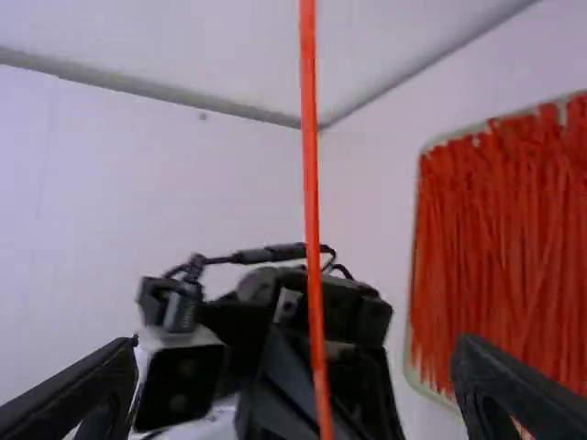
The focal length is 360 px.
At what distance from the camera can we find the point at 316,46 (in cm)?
59.7

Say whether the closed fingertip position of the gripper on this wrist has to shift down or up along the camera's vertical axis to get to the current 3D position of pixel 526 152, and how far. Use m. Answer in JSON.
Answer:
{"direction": "up", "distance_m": 0.115}

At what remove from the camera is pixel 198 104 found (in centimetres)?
87.1

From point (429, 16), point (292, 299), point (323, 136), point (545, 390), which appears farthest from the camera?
point (323, 136)

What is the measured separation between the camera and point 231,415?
280 millimetres

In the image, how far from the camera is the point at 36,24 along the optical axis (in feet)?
2.00

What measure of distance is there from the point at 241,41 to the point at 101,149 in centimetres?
39.4

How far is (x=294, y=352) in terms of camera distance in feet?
0.56

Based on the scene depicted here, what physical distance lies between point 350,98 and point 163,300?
2.285 ft

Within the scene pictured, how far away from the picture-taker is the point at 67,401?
67 millimetres

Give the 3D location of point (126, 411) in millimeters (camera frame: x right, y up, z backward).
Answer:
(-42, -47, -90)

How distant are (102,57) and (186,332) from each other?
0.73 meters

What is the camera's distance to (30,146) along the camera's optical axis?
0.72 meters

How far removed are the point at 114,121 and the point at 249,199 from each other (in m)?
0.35

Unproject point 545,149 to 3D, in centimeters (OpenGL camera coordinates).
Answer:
(26.6, 7.9, -37.9)

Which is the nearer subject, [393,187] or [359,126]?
[393,187]

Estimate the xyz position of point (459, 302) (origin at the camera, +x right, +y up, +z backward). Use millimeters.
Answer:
(215, -103, -466)

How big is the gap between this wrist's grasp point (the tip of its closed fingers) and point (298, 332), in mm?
95

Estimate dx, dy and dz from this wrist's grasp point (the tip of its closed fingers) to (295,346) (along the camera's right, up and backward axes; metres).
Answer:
(0.000, -0.025, -0.081)

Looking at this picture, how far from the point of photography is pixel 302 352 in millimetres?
174

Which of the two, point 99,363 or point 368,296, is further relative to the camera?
point 368,296

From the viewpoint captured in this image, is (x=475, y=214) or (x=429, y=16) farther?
(x=429, y=16)

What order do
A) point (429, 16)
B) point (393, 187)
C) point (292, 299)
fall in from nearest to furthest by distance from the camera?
point (292, 299), point (429, 16), point (393, 187)

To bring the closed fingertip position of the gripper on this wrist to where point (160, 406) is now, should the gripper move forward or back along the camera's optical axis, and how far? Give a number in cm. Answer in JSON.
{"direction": "forward", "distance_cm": 6.6}

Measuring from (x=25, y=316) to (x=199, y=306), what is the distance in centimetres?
74.1

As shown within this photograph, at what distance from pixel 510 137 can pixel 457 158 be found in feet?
0.28

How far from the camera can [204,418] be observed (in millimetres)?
177
